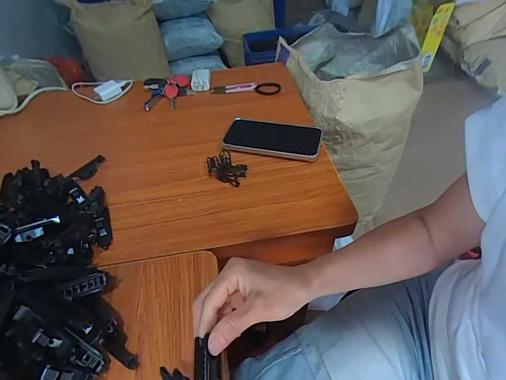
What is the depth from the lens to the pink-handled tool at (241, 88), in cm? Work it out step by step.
Edges: (211, 88), (281, 88)
Physical span across the line of sight ≈ 15.7 cm
Apparent span = 281 - 211 = 70 px
Focal length ≈ 300 px
Distance from the camera = focal length · physical span / apparent span = 300 · 15.7 / 70 = 67.3 cm
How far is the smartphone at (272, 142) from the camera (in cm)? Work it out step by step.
Edges: (225, 134), (320, 145)
Physical span across the line of sight ≈ 17.1 cm
Apparent span = √((320 - 225)² + (145 - 134)²) = 96 px
Distance from the camera = focal length · physical span / apparent span = 300 · 17.1 / 96 = 53.4 cm
